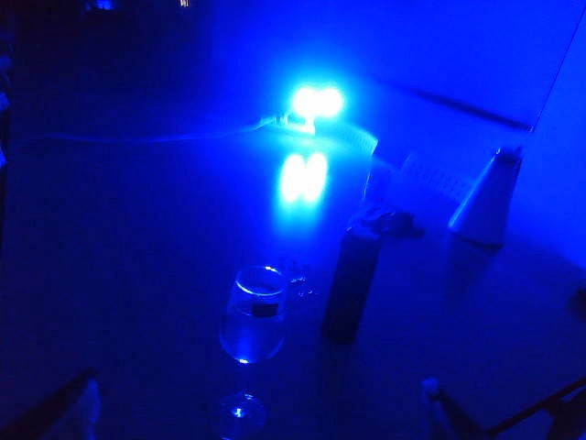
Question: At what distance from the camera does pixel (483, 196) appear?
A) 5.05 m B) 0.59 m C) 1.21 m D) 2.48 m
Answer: C) 1.21 m

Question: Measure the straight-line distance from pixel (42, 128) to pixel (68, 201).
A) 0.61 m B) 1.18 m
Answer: A) 0.61 m

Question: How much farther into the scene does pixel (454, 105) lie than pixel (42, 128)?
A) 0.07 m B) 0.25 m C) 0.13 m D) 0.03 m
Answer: B) 0.25 m

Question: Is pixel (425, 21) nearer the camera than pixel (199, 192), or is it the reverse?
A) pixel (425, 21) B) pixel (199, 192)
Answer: B) pixel (199, 192)

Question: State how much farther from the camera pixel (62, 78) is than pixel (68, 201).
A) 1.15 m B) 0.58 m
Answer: A) 1.15 m

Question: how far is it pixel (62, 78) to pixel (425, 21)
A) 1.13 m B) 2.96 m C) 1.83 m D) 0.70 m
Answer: C) 1.83 m

